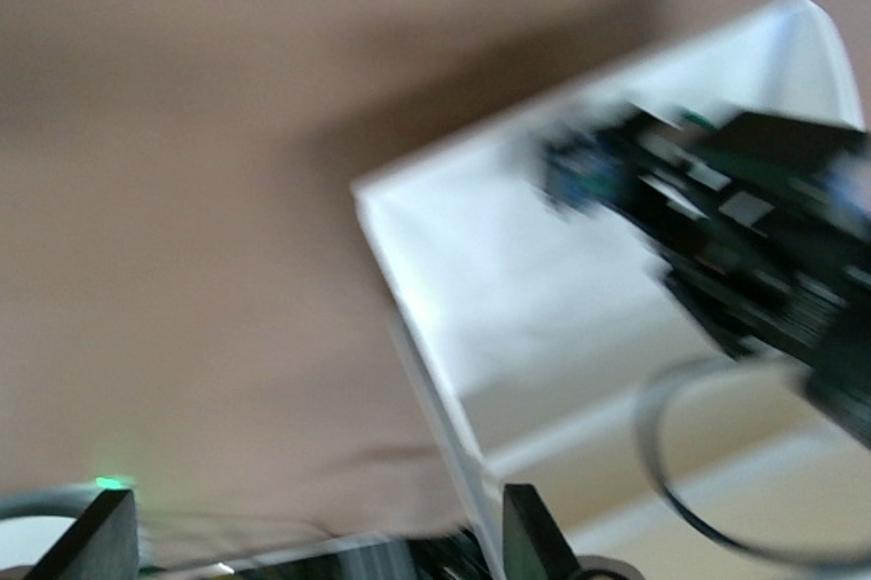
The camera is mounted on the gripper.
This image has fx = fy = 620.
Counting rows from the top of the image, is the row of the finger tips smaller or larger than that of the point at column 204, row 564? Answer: smaller
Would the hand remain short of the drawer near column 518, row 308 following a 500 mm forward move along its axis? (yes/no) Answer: no
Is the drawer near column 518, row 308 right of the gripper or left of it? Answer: right
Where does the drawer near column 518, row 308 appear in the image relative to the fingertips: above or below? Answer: above
